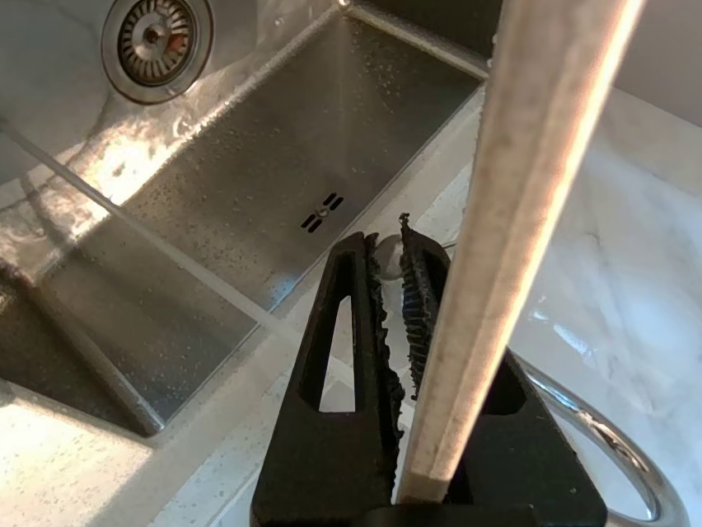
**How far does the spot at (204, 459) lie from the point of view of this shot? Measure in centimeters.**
50.0

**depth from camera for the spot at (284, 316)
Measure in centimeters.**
48.1

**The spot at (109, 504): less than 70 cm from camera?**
Yep.

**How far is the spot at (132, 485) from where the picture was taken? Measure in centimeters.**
41.2

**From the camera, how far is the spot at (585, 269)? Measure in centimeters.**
58.7

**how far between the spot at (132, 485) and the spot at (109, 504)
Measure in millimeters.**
20

